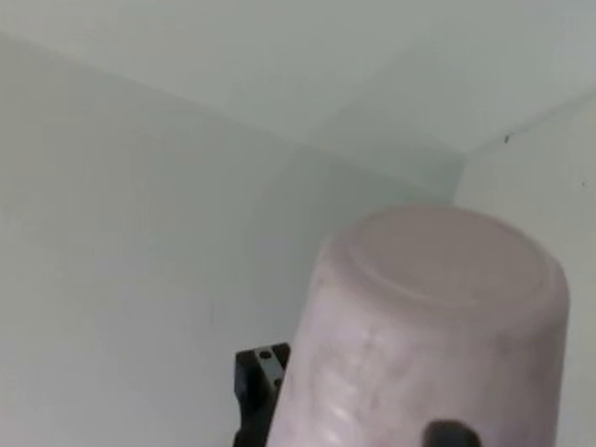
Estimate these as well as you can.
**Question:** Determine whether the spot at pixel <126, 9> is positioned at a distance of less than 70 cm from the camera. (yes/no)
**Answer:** no

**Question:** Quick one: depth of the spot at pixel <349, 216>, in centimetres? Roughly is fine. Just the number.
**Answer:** 165

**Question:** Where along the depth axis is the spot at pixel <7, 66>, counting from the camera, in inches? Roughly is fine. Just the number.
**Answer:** 60

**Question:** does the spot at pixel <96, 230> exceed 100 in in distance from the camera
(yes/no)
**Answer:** no

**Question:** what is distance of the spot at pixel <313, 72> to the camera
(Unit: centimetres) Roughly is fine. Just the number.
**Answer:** 131

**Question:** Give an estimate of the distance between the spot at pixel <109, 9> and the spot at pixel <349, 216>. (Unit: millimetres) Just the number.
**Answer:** 533

